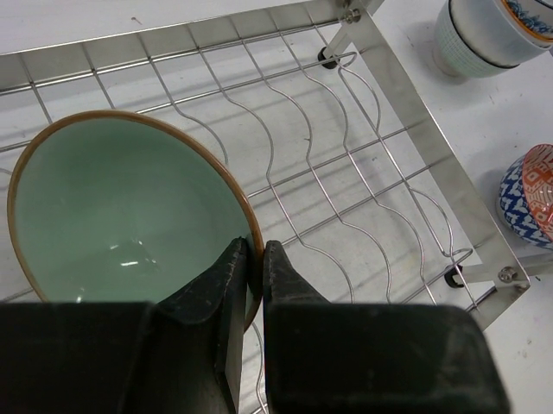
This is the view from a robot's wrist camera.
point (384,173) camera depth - 34.3 cm.
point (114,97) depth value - 27.2 cm.
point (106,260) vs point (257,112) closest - Point (106,260).
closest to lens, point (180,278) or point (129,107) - Point (180,278).
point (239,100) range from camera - 31.0 cm.
